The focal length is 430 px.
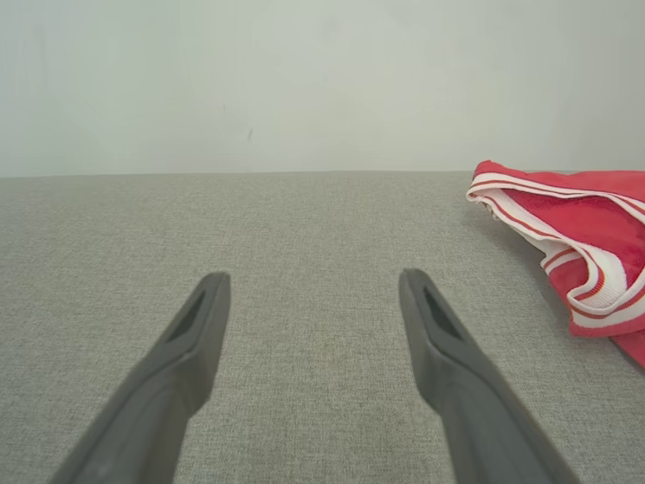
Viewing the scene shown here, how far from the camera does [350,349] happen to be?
9.04 inches

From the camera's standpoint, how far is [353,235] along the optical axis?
1.074 ft

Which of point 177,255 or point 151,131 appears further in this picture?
point 151,131

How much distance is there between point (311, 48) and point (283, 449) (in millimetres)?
522

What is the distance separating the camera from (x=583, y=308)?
0.678ft

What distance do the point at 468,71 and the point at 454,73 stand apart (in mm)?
19

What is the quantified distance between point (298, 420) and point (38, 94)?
2.107 feet

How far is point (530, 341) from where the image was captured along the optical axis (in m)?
0.23

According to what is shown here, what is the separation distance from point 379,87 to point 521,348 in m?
0.45

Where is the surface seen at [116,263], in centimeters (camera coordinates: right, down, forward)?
(-14.4, 1.5, 29.8)

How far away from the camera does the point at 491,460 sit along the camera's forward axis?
0.07 metres

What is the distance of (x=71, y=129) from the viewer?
2.085 feet

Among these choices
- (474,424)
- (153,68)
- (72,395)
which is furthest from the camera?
(153,68)

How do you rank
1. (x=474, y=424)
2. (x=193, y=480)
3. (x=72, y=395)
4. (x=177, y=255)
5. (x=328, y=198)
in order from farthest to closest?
(x=328, y=198) → (x=177, y=255) → (x=72, y=395) → (x=193, y=480) → (x=474, y=424)

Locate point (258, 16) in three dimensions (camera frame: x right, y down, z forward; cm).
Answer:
(-8.1, -28.7, 55.9)

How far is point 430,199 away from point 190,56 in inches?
15.56

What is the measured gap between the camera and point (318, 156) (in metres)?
0.64

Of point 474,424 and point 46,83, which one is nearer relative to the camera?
point 474,424

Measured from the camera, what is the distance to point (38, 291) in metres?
0.27

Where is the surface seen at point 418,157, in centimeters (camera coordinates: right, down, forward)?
(14.2, -12.5, 63.4)

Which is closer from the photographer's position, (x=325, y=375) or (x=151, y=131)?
(x=325, y=375)

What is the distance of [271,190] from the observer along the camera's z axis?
1.360ft

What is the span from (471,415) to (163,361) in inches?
2.21
